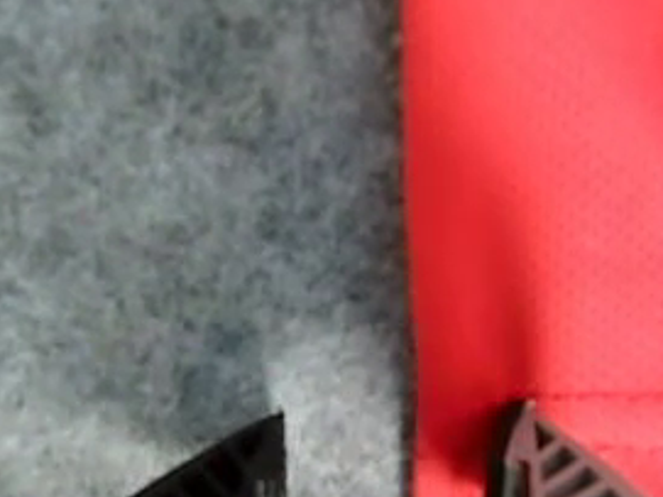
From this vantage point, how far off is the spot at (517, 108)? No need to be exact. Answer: That's 5 in.
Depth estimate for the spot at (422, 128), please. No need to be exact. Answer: Its depth is about 5 in.
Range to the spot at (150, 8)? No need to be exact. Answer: 4 in, roughly.
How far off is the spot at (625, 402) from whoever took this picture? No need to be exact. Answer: Around 5 in.
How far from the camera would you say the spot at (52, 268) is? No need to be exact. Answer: Close to 5 in.
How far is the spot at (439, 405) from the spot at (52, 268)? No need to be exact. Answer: Roughly 2 in in a straight line.
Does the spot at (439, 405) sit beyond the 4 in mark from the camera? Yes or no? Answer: Yes.
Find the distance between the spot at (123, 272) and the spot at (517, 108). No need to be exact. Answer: Around 2 in, point to point.
